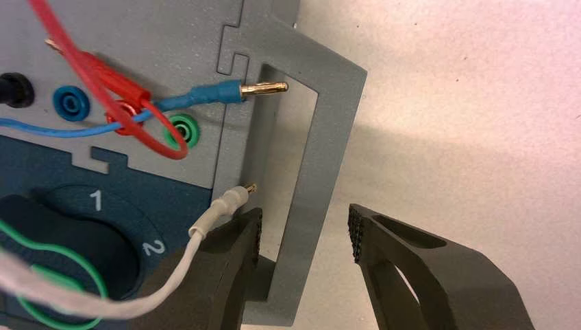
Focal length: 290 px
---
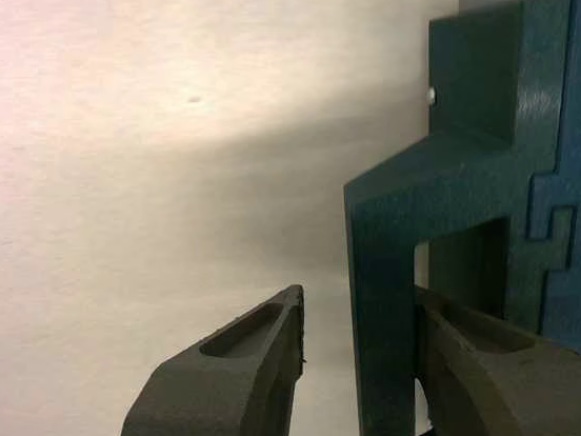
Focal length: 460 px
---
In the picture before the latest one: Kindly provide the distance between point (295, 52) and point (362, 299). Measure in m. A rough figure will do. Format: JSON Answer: {"value_m": 0.20}
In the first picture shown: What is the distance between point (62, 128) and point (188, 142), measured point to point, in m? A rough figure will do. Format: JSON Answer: {"value_m": 0.06}
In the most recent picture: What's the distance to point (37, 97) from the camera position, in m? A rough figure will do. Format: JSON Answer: {"value_m": 0.19}
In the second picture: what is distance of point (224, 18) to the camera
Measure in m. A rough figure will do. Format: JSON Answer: {"value_m": 0.17}
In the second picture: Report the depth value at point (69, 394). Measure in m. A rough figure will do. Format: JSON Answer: {"value_m": 0.24}
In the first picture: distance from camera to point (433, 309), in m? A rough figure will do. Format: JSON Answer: {"value_m": 0.08}
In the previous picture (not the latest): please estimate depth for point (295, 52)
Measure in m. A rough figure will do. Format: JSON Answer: {"value_m": 0.10}
